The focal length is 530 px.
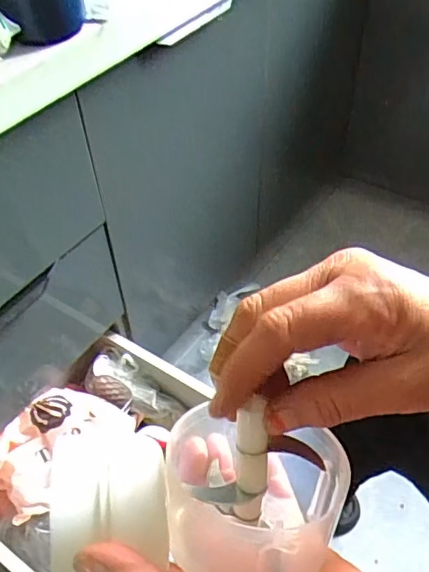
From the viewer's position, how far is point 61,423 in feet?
2.599

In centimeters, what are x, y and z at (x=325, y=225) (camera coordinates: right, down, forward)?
(31.0, -16.8, 152.1)

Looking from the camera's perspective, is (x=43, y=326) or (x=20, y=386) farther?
(x=43, y=326)

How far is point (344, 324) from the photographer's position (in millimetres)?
212

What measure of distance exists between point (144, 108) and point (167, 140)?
0.110 meters

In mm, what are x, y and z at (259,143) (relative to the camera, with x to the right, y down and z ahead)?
(106, -338, 1308)

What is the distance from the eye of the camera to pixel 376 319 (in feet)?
0.695

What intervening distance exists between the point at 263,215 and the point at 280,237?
0.253 ft

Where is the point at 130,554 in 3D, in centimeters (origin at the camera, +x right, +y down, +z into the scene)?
(-3.6, 11.4, 21.6)

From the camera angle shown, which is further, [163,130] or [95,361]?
[163,130]

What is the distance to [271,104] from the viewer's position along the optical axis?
121.0cm

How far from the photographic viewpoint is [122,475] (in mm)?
822

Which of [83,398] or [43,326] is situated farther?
[43,326]

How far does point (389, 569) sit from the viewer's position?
865mm

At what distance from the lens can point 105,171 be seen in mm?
1199

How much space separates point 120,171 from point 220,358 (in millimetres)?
1034

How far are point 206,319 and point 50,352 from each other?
1.306ft

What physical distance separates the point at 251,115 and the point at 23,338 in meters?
0.676

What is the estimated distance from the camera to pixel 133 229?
4.303 ft

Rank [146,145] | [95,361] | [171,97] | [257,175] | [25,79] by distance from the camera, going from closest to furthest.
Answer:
[25,79]
[95,361]
[171,97]
[146,145]
[257,175]

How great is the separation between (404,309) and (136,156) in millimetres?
1042

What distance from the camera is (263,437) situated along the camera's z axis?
0.233m

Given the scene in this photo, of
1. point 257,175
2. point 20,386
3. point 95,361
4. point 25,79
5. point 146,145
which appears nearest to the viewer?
point 25,79
